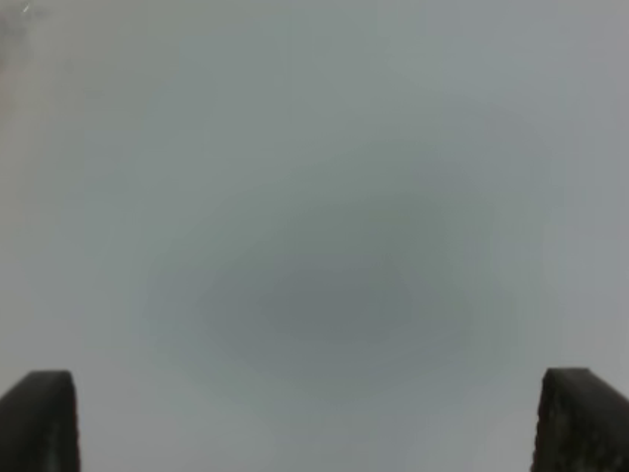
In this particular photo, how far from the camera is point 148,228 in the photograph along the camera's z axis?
0.459m

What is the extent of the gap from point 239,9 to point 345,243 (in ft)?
0.688

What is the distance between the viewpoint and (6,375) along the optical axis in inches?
16.12

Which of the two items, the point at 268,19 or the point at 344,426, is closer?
the point at 344,426

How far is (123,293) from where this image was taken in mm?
433

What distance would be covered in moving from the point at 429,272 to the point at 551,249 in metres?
0.058

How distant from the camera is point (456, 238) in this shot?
0.436 metres

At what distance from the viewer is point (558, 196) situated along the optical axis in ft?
1.468

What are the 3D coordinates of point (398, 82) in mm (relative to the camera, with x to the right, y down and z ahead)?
(48, -88, 512)

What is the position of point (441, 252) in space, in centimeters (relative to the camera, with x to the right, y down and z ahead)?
(6.1, 0.8, 43.2)

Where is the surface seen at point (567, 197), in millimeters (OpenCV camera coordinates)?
(124, -19, 446)

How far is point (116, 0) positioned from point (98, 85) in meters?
0.085

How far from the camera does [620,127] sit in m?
0.473

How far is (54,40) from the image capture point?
56.9cm

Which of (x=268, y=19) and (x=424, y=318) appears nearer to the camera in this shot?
(x=424, y=318)

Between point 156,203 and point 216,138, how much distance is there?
0.055m

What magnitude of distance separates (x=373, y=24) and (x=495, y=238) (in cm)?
18.1

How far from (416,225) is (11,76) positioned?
279 millimetres

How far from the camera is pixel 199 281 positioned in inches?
17.06

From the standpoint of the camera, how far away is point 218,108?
51.3 centimetres
